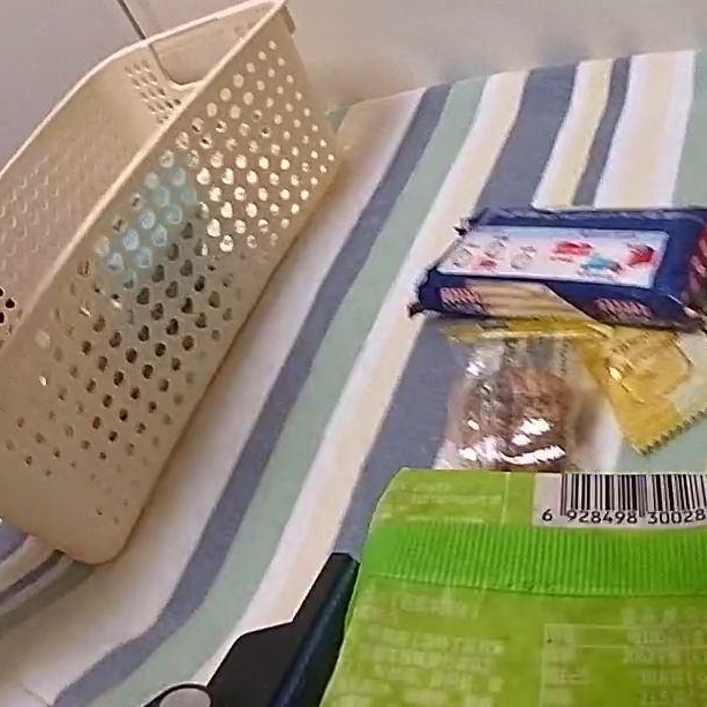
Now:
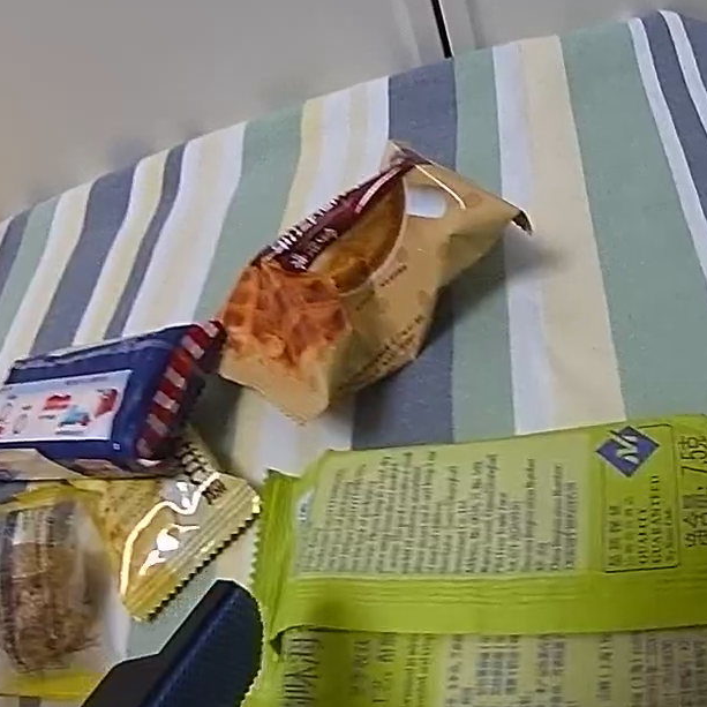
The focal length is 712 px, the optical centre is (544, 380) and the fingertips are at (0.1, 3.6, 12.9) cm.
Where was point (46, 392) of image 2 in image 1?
[555, 238]
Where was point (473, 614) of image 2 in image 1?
out of view
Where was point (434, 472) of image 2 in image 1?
out of view
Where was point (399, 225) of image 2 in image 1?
out of view
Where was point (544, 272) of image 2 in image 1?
out of view
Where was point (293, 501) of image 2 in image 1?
out of view
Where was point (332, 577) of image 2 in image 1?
out of view
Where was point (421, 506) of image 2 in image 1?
out of view
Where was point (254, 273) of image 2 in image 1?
out of view
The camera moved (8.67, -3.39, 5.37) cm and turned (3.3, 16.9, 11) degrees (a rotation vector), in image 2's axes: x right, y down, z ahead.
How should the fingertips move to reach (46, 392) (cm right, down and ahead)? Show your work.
In image 1: (555, 238)
Lens distortion: too large to triangulate
Depth by eye ~ 19.6 cm
Right of the camera ~ -16.7 cm
Down from the camera ~ 0.4 cm
Offset = (right, down, depth) - fingertips = (-16.7, 0.4, 19.6) - (0.1, 3.6, 12.9) = (-16.8, -3.2, 6.7) cm
Between the fingers? no
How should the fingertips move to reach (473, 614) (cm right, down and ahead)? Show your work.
In image 1: out of view, so can't triangulate
Depth by eye ~ 12.7 cm
Right of the camera ~ -1.3 cm
Down from the camera ~ 4.4 cm
Offset = (right, down, depth) - fingertips = (-1.3, 4.4, 12.7) - (0.1, 3.6, 12.9) = (-1.4, 0.8, -0.2) cm
Between the fingers? yes
